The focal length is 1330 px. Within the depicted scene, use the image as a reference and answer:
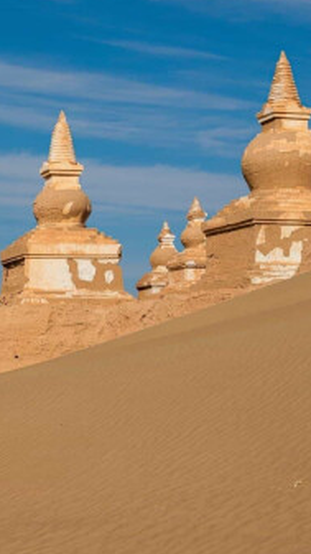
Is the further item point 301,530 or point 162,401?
point 162,401

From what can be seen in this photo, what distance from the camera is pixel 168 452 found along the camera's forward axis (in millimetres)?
12728

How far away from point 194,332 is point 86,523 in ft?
35.1

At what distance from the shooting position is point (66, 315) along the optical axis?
3300 centimetres

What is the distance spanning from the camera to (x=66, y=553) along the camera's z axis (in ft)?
33.5

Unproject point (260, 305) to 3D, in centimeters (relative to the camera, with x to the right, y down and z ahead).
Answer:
(180, 49, 2286)

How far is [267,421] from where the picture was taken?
513 inches

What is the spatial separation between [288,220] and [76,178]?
10.4 m

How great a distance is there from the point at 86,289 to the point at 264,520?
25270 millimetres

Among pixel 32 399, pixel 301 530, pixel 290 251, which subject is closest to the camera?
pixel 301 530

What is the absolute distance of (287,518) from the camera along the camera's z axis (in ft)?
33.4

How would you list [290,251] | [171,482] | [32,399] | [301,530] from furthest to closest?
1. [290,251]
2. [32,399]
3. [171,482]
4. [301,530]

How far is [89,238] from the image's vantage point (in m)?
35.8

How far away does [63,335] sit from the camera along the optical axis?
1282 inches

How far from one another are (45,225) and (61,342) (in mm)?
4904

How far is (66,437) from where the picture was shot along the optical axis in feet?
47.0

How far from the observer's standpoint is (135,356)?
1918 centimetres

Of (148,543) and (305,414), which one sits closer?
(148,543)

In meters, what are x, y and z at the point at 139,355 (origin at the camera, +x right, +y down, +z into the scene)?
(-0.24, 1.12, 19.33)

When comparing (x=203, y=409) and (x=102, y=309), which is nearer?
(x=203, y=409)

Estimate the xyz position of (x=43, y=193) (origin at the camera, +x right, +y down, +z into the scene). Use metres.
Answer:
(-3.07, -2.27, 36.44)

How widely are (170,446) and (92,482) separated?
0.99m

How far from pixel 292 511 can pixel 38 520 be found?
7.48ft
